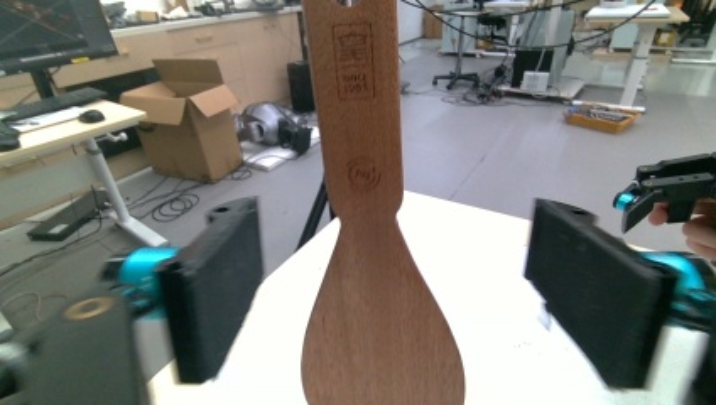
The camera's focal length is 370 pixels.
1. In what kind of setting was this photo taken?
A laboratory or workshop
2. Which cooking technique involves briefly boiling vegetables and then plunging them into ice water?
Blanching
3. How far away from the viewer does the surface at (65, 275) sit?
approximately 5.0 ft
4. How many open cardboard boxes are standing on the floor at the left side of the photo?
One
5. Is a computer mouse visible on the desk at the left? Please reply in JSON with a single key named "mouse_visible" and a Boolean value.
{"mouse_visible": true}
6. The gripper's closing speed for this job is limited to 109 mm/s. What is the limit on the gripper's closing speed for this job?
The gripper's closing speed is limited to 109 mm/s.
